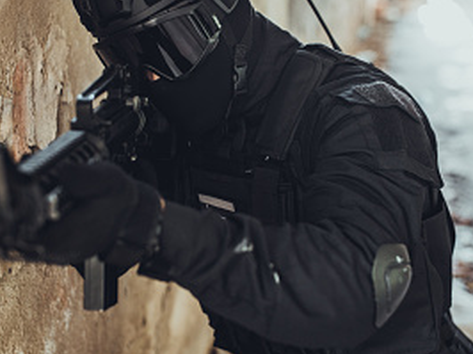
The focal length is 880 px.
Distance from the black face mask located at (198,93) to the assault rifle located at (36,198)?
47.8 cm
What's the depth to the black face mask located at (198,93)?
140.4 cm
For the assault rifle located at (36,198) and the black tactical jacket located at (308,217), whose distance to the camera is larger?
the black tactical jacket
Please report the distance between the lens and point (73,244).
104.2 cm
